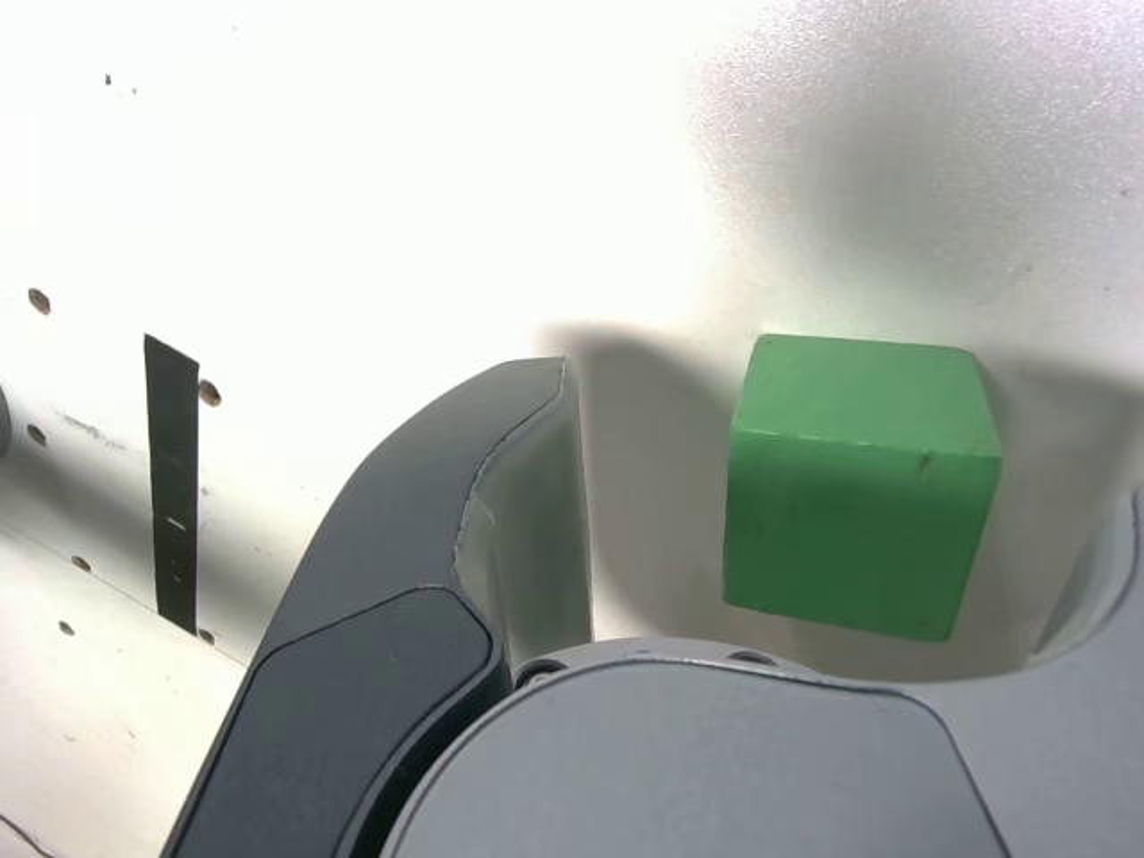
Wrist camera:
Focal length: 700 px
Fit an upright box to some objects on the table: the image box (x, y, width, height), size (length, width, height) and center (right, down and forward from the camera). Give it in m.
1. green cube: [724, 336, 277, 306]; [0.039, 0.039, 0.040]; [0.052, 0.008, 0.132] m

